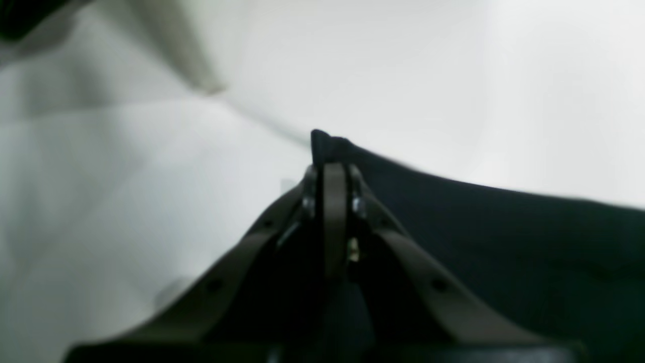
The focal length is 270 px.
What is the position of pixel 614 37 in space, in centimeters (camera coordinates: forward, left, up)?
(19.0, -20.4, 10.5)

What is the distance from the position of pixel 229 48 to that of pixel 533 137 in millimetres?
221

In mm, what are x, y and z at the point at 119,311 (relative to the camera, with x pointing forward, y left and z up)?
(150, 116, -71)

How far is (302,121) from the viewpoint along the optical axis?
187 millimetres

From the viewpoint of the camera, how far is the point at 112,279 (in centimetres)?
15.6

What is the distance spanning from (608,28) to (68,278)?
39.2cm

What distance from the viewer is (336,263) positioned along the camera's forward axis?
0.101 meters

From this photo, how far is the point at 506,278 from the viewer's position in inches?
5.97

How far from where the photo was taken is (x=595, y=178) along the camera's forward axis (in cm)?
16.9

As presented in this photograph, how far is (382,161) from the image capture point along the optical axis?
175mm

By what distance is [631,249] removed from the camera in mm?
162

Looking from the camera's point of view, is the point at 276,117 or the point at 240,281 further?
the point at 276,117

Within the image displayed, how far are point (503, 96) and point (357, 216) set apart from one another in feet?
0.526

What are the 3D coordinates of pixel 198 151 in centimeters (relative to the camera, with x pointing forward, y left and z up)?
(18.1, 8.6, 2.2)

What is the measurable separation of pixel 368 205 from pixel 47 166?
220mm

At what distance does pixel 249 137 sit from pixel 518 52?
198mm

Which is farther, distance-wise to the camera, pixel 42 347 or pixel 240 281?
pixel 42 347

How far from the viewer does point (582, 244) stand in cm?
16.5

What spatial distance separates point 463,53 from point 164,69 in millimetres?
218

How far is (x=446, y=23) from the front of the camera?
0.659 ft
